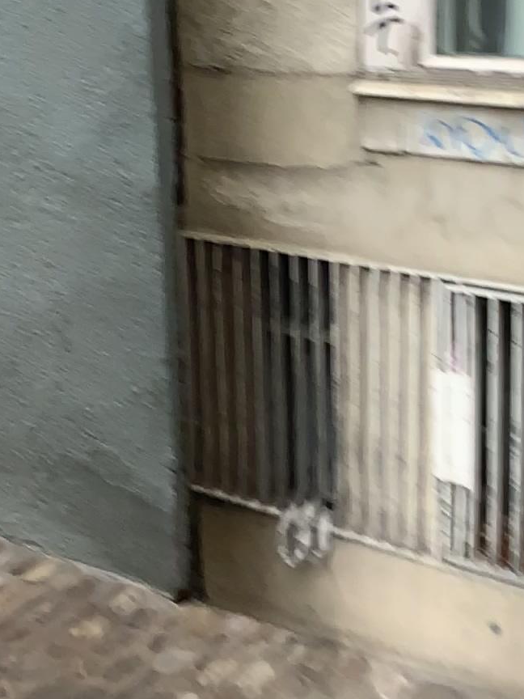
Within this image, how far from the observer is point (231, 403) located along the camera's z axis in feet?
9.62

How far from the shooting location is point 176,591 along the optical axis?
3183 millimetres

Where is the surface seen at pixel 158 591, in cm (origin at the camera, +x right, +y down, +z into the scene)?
(-25, 58, 323)

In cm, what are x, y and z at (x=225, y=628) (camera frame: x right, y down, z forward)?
(-8, 63, 303)

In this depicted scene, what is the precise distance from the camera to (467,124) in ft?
7.67

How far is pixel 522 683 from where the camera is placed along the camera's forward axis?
2.58 metres

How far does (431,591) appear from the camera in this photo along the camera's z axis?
2.69 meters

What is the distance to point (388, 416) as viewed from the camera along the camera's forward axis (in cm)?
265

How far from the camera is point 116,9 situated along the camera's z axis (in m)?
2.76

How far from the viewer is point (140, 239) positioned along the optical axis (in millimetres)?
2919

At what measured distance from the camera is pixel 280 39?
2571 mm

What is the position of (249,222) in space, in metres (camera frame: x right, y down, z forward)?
(-0.03, -0.27, 2.75)
